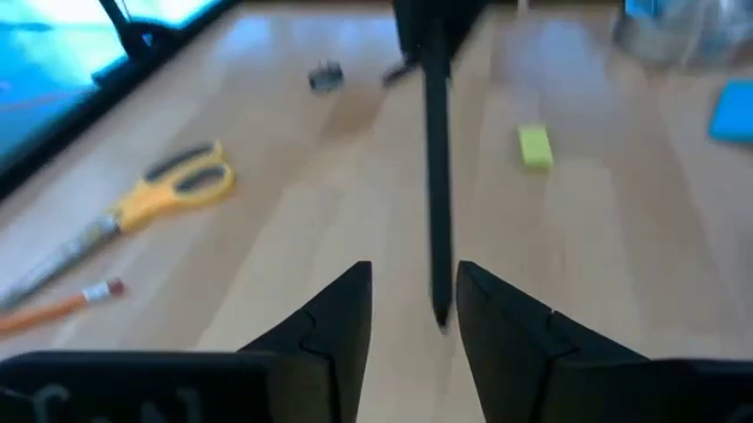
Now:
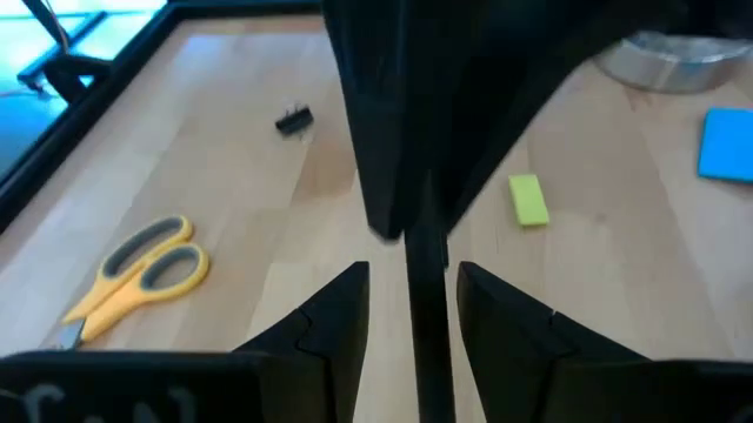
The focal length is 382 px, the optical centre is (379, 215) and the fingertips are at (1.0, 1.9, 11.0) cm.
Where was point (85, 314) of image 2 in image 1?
[126, 207]
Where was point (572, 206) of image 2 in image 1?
[577, 155]
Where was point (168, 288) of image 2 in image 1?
[197, 196]
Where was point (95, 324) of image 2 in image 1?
[132, 216]
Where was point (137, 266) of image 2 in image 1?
[173, 176]
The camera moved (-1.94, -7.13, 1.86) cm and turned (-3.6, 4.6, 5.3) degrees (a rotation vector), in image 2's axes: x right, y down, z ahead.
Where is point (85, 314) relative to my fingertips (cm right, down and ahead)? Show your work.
Match in image 1: (126, 207)
Lens distortion: small
Corrected for the turn = (126, 207) rotated by (3.6, -4.6, -5.3) degrees = (78, 208)
Disparity in y = 208 - 314 = -106 px
Pixels from centre = 208 - 215 = -7 px
Depth = (focal length * move down - pixels from centre * move ahead) / disparity = (382 * (-7.13) - (-7) * 1.86) / (-106) = (-2723.66 - (-13.02)) / (-106) = -2710.64 / (-106) = 25.6 cm
Right of the camera ~ -20.0 cm
Down from the camera ~ 6.8 cm
From the fingertips = (right, down, depth) - fingertips = (-20.0, 6.8, 25.6) - (1.0, 1.9, 11.0) = (-21.0, 4.9, 14.6) cm
Is that point where the fingertips would close? no
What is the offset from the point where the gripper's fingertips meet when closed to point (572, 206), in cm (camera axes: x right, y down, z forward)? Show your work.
Match in image 1: (577, 155)
Lens distortion: small
Corrected for the turn = (577, 155) rotated by (3.6, -4.6, -5.3) degrees = (535, 117)
Disparity in y = 117 - 206 = -89 px
Pixels from centre = 117 - 215 = -98 px
Depth = (focal length * move down - pixels from centre * move ahead) / disparity = (382 * (-7.13) - (-98) * 1.86) / (-89) = (-2723.66 - (-182.28)) / (-89) = -2541.38 / (-89) = 28.6 cm
Right of the camera = (x - centre x) * depth / focal length = (572 - 379) * 28.6 / 382 = 14.4 cm
Down from the camera = (y - centre y) * depth / focal length = (206 - 215) * 28.6 / 382 = -0.7 cm
From the fingertips = (right, down, depth) - fingertips = (14.4, -0.7, 28.6) - (1.0, 1.9, 11.0) = (13.4, -2.6, 17.6) cm
Is that point where the fingertips would close? no
